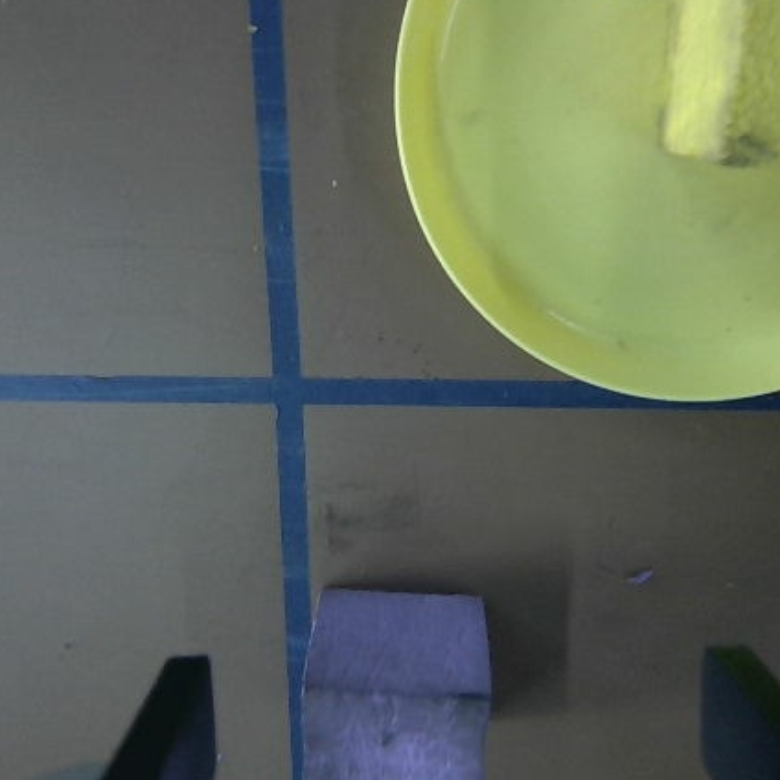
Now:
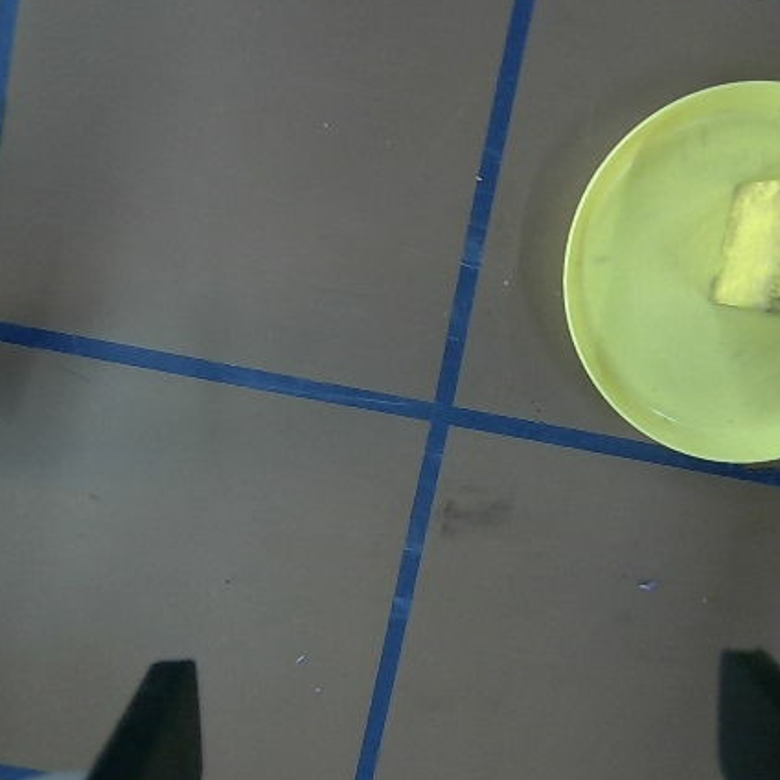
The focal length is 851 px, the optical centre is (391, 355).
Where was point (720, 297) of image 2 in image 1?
[669, 141]
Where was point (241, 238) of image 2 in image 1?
out of view
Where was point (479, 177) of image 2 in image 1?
[252, 25]
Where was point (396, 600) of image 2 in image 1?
[290, 641]
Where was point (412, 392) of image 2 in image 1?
[240, 368]
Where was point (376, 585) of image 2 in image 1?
[260, 627]
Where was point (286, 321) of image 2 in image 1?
[37, 300]
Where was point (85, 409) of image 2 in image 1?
out of view
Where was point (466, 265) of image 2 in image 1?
[268, 169]
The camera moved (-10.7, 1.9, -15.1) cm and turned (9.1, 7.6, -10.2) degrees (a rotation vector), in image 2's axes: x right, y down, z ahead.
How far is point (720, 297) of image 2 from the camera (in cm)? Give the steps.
Same point in image 1: (669, 141)
Lens distortion: small
With the camera's turn undone = (669, 141) rotated by (-9.1, -7.6, 10.2) degrees = (564, 324)
Parallax in x = 564 - 720 = -156 px
Pixels from centre = 564 - 391 = 173 px
Depth = (focal length × move right - pixels from centre × move ahead) / parallax = (851 × (-10.7) - 173 × (-15.1)) / (-156) = (-9105.7 - (-2612.3)) / (-156) = -6493.4 / (-156) = 41.6 cm
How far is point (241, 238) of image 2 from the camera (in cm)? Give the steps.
Same point in image 1: out of view, so can't triangulate
Depth by eye ≈ 42.3 cm
